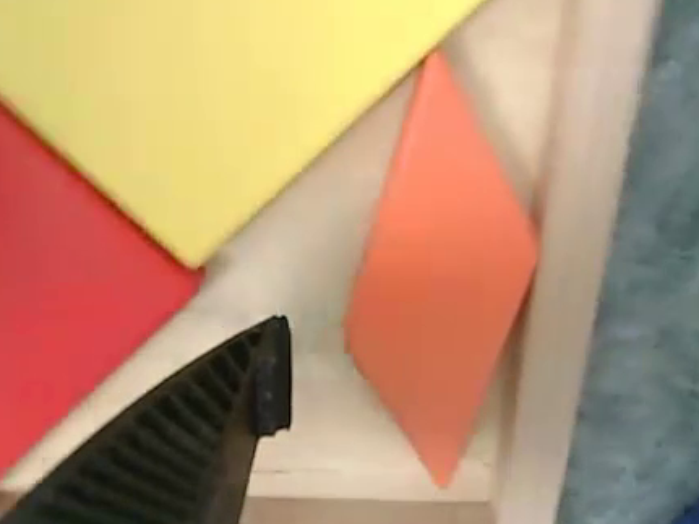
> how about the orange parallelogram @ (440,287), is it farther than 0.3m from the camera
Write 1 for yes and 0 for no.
0
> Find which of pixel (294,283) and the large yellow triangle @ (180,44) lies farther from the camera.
pixel (294,283)
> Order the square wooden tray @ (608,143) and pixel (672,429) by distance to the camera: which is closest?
the square wooden tray @ (608,143)
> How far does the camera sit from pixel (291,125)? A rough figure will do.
approx. 0.11m
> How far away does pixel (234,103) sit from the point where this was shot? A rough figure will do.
approx. 0.11m
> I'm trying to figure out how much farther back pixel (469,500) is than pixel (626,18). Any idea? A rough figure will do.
approx. 0.05m
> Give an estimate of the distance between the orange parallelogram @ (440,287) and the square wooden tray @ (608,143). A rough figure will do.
approx. 0.03m
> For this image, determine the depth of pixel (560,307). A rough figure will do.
approx. 0.13m
